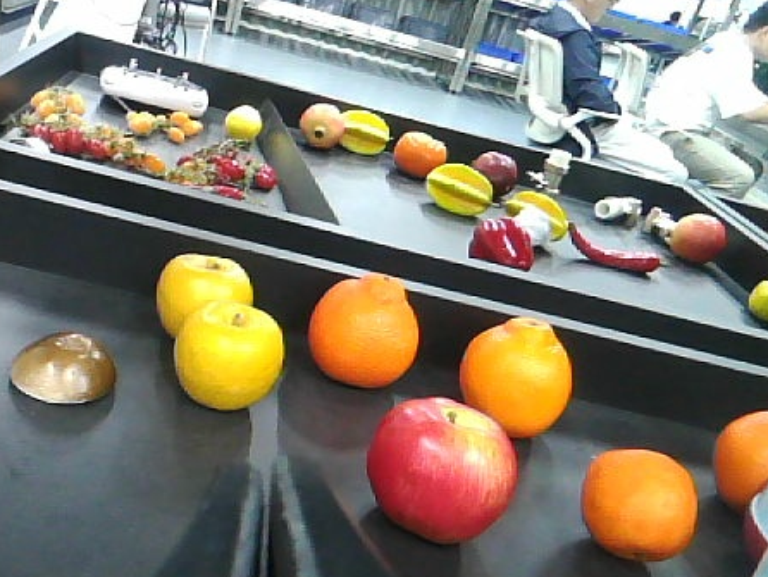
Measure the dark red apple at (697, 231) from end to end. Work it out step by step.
Real size ≈ 7.6 cm
Edge pixels: (697, 214), (697, 262)
Apparent size = 262 - 214 = 48 px
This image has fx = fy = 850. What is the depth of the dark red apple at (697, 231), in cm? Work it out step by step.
Depth = focal length × real size / apparent size = 850 × 7.6 / 48 = 134.6 cm
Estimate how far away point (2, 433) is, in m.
0.550
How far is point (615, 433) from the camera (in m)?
0.784
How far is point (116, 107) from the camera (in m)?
1.351
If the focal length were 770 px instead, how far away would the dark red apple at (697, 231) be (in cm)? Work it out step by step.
Depth = focal length × real size / apparent size = 770 × 7.6 / 48 = 121.9 cm
